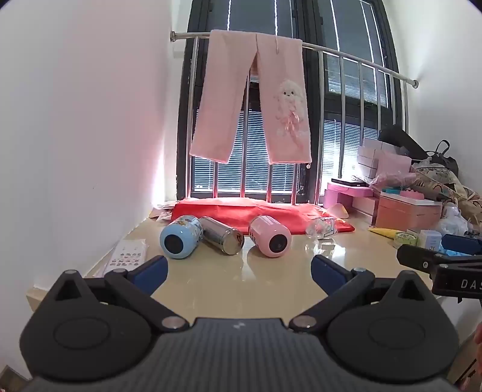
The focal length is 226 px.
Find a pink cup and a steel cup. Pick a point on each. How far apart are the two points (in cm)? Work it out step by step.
Pink cup: pixel (269, 240), depth ~ 51.1 cm
Steel cup: pixel (223, 238), depth ~ 51.7 cm
Offset across the image ~ 10.8 cm
Depth offset = 51.7 - 51.1 = 0.6 cm
Total distance = sqrt(offset across the image**2 + depth offset**2) = sqrt(10.8**2 + 0.6**2) = 10.8 cm
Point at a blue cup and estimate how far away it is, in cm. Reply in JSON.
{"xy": [179, 238], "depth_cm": 46.9}
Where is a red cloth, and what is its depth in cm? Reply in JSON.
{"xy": [226, 213], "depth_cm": 81.4}
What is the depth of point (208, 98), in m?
0.911
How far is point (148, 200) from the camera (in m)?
0.826
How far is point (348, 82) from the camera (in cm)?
107.1
